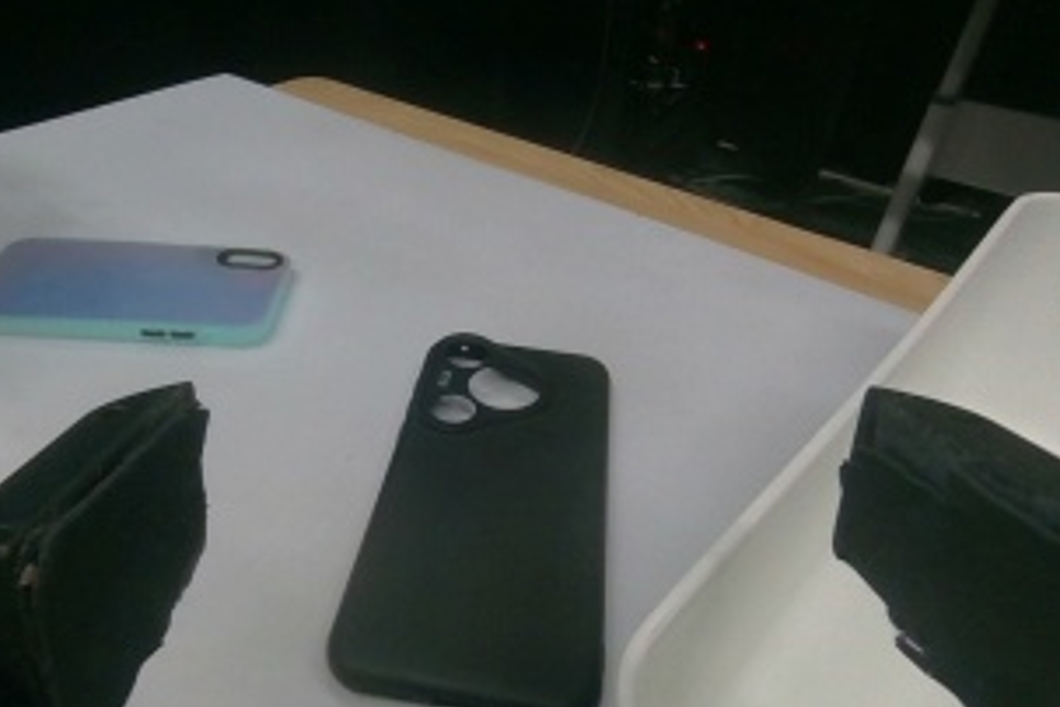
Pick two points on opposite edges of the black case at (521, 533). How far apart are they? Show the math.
Physical span ≈ 7.5 cm
Endpoints: (376, 505), (603, 549)
Span in the image = √((603 − 376)² + (549 − 505)²) = 231 px
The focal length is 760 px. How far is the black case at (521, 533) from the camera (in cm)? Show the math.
Depth = focal length × physical span ÷ span in the image = 760 × 7.5 ÷ 231 = 24.7 cm
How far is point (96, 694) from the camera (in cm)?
7.0
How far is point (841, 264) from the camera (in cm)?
45.1
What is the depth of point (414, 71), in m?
1.592
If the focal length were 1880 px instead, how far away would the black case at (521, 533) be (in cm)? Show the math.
Depth = focal length × physical span ÷ span in the image = 1880 × 7.5 ÷ 231 = 61.0 cm
